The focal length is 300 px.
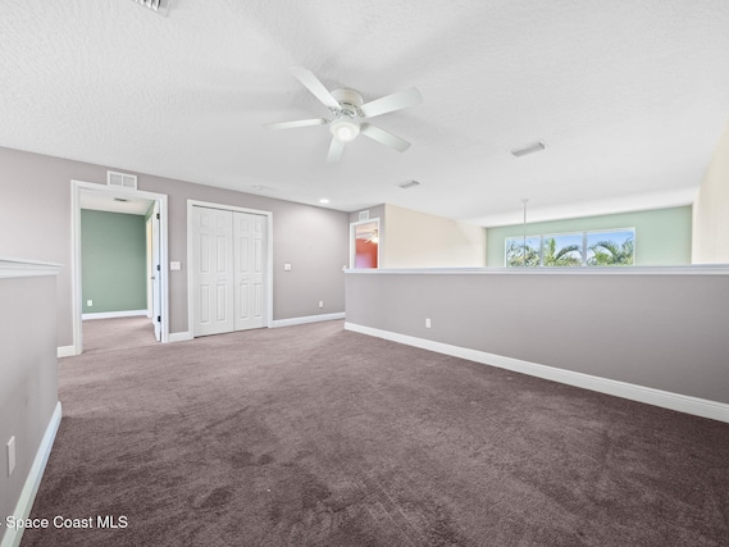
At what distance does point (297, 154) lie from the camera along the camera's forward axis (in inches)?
143

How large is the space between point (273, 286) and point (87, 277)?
432cm

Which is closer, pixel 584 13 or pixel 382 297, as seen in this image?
pixel 584 13

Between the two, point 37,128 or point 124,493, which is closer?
point 124,493

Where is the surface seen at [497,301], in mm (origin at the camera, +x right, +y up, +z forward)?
(1475, -310, 3287)

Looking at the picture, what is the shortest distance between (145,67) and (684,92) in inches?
161

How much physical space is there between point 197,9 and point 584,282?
3.49m

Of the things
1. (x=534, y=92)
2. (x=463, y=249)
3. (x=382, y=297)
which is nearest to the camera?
(x=534, y=92)

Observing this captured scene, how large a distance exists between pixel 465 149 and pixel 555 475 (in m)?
3.22

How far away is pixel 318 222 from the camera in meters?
6.38

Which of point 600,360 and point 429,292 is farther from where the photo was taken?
point 429,292

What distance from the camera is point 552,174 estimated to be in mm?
4326

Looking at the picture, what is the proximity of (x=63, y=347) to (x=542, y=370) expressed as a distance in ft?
18.0

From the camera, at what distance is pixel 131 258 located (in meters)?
6.92

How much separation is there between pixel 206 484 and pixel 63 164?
14.6ft

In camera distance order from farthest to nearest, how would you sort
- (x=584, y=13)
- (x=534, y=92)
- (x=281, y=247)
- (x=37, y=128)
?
(x=281, y=247), (x=37, y=128), (x=534, y=92), (x=584, y=13)

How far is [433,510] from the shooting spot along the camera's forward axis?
1.28m

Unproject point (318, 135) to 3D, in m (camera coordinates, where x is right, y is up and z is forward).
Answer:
(-0.50, 1.49, 3.19)

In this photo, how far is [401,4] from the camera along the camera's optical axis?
1.63 meters

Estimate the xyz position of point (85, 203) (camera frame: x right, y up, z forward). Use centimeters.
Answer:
(-564, 143, 597)

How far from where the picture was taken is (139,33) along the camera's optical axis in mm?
1824

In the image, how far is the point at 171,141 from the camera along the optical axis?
10.7 feet

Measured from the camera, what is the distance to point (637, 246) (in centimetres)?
664
